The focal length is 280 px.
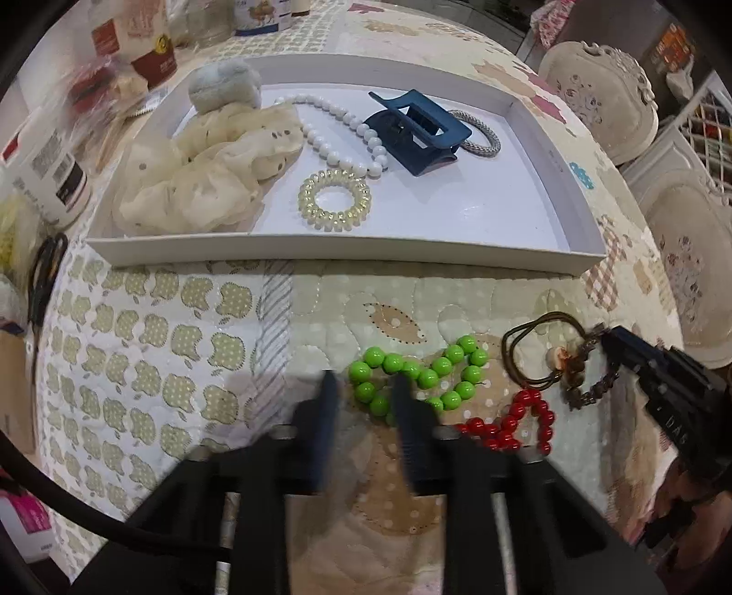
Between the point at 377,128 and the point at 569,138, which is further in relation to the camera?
the point at 569,138

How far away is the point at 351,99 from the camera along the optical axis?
0.198 metres

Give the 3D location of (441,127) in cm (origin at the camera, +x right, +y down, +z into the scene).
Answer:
(5.3, -12.6, 16.4)

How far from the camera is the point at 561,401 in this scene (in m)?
0.141

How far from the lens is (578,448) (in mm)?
132

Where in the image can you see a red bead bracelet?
[512,423]

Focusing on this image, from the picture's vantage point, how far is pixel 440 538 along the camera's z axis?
108 millimetres

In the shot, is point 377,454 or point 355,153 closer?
point 377,454

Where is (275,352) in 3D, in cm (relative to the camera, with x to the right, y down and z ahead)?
(-4.3, 2.1, 12.8)

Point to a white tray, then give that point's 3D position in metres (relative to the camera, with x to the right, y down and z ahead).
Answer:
(348,252), at (-0.008, -0.027, 0.133)

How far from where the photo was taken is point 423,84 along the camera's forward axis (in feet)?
0.693

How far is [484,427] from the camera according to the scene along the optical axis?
12.4 cm

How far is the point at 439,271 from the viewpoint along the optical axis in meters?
0.155

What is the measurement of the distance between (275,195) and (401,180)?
0.264ft

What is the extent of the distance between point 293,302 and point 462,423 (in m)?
0.105

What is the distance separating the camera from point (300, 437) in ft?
0.259

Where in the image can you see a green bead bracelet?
[426, 375]

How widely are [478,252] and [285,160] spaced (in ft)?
0.407

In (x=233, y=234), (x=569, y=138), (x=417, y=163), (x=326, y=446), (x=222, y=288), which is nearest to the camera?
(x=326, y=446)

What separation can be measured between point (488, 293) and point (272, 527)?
0.155 meters

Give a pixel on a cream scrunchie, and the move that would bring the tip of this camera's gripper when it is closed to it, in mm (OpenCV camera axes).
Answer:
(206, 170), offset (-81, -105, -16)
